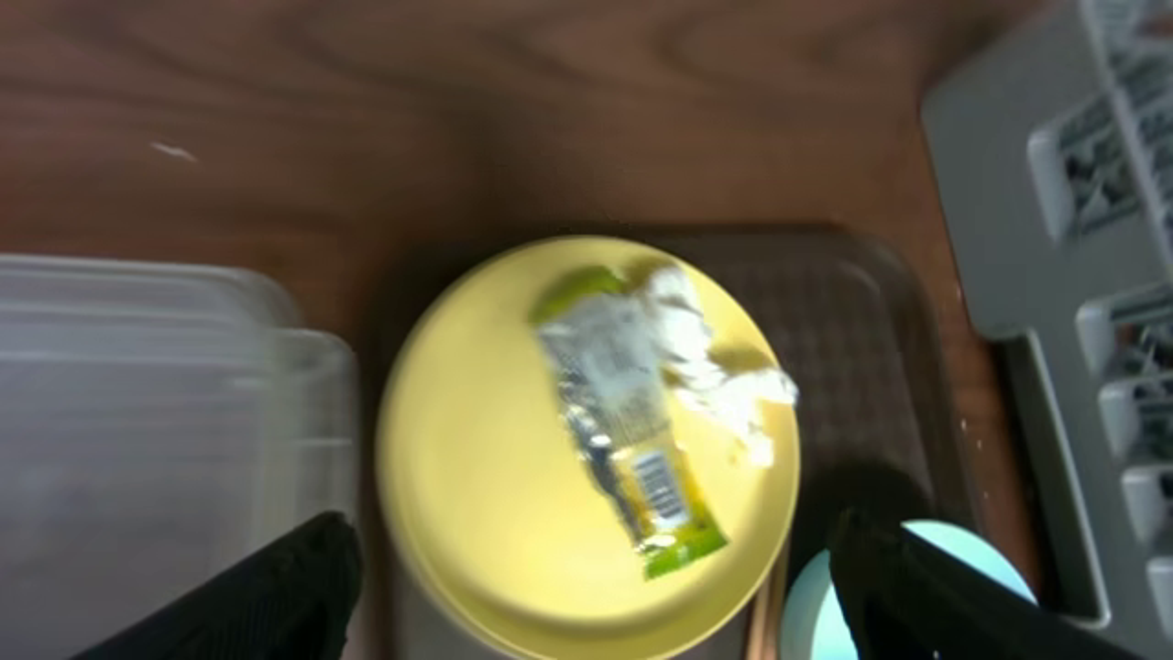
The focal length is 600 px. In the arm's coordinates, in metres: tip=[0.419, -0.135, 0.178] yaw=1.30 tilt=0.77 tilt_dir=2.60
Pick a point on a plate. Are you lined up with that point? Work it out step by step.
Plate: at (519, 556)
Where the gripper would land if lowered vertically: (487, 515)
Gap right in the image: about 0.015 m
Gap up in the image: about -0.017 m
Image right, in the arm's axes = (cos(yaw), sin(yaw)) = (cos(1.30), sin(1.30)) = (0.267, 0.964)
Image up, in the arm's axes = (-sin(yaw), cos(yaw)) = (-0.964, 0.267)
Move = gap right * image right + gap up * image up = 0.015 * (0.267, 0.964) + (-0.017) * (-0.964, 0.267) = (0.020, 0.010) m
Goal = tip + move = (0.419, -0.135) + (0.020, 0.010) = (0.439, -0.125) m
Length of the move = sqrt(0.020^2 + 0.010^2) = 0.022 m
Lined up (within 0.02 m)? 0.022 >= 0.02, so no
